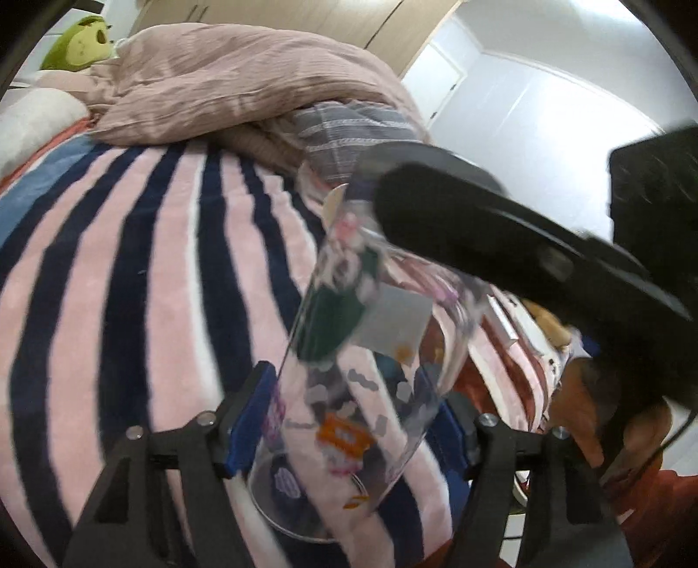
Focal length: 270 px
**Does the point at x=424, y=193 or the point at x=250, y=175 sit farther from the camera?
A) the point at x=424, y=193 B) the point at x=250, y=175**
B)

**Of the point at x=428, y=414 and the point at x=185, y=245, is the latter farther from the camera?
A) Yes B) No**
A)

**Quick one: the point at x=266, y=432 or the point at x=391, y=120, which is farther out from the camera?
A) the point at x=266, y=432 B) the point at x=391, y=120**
B)

